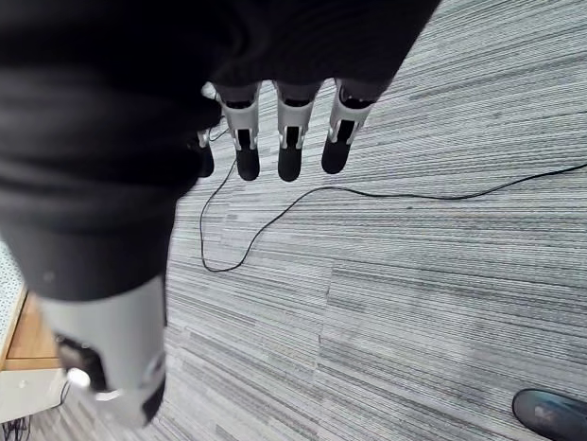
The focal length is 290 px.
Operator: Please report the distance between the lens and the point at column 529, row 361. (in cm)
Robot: 43.4 cm
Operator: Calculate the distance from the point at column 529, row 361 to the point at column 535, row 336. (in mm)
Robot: 37 mm
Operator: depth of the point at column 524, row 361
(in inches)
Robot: 17.2 in
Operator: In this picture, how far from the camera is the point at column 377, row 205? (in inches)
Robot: 26.1 in
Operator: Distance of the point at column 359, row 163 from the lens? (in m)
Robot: 0.730 m
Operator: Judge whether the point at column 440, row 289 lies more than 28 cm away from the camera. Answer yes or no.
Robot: Yes
